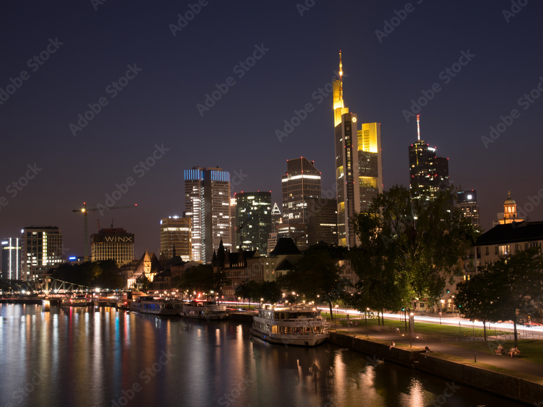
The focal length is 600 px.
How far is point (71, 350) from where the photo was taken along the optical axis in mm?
76223

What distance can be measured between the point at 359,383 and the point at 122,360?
3052 centimetres

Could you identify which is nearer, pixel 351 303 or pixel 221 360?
pixel 221 360

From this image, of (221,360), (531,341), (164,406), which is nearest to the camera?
(164,406)

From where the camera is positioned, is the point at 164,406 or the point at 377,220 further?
the point at 377,220

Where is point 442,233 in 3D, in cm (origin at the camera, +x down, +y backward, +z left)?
(337, -6754, -1937)

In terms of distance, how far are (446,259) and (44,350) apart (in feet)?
169

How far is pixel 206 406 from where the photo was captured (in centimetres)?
4412

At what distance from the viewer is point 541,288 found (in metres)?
49.0

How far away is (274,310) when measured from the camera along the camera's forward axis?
255 ft

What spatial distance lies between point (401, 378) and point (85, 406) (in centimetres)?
2496

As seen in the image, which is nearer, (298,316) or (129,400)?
(129,400)

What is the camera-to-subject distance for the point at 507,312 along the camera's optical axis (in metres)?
48.9

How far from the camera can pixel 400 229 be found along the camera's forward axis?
226 feet

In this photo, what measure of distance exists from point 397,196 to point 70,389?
40.5 m

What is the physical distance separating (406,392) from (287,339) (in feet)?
100

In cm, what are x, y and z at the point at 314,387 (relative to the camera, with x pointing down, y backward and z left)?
(1511, -4897, -354)

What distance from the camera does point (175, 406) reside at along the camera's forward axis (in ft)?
145

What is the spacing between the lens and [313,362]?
6013cm

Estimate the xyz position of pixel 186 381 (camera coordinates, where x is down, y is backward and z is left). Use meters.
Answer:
(15.93, -53.16, 7.55)

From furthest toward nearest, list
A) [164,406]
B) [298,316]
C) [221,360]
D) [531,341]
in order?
[298,316] > [221,360] > [531,341] > [164,406]

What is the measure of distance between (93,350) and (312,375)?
1385 inches

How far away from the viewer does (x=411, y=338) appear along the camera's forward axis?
55648 mm
